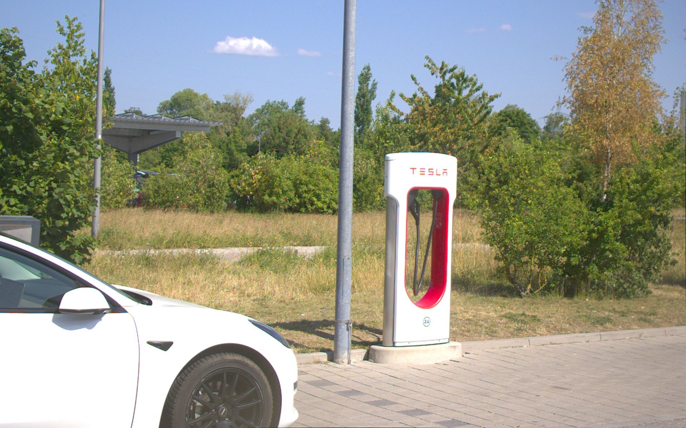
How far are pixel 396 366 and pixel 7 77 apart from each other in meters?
4.21

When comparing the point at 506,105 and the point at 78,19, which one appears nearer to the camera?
the point at 78,19

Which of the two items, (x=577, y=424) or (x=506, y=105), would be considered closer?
(x=577, y=424)

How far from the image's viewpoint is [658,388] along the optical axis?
10.0 m

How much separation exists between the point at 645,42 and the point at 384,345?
86.6 ft

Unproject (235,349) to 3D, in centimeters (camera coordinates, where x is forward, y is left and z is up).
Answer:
(682, 59, -77)

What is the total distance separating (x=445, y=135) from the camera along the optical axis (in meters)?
42.7

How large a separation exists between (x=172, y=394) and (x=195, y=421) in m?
0.20

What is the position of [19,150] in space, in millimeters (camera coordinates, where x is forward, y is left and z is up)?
(10990, 2886, 531)

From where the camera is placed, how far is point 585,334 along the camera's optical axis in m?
12.6

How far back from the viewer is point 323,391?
9370 mm

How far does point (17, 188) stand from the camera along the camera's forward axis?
10.8 meters

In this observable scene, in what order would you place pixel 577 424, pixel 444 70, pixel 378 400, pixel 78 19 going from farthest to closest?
pixel 444 70 → pixel 78 19 → pixel 378 400 → pixel 577 424

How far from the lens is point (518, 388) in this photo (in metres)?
9.73

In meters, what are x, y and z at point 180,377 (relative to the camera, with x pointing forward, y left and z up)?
(6.63, 0.86, -0.90)

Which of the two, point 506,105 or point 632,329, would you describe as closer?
point 632,329

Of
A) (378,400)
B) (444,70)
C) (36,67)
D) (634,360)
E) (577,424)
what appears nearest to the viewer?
(577,424)

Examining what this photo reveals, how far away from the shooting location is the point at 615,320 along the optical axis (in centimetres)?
1328

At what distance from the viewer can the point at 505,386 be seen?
32.6ft

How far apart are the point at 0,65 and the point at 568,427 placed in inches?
243

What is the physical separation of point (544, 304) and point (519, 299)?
1.63ft

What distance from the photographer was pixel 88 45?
33.7m

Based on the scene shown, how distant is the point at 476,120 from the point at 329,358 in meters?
31.4
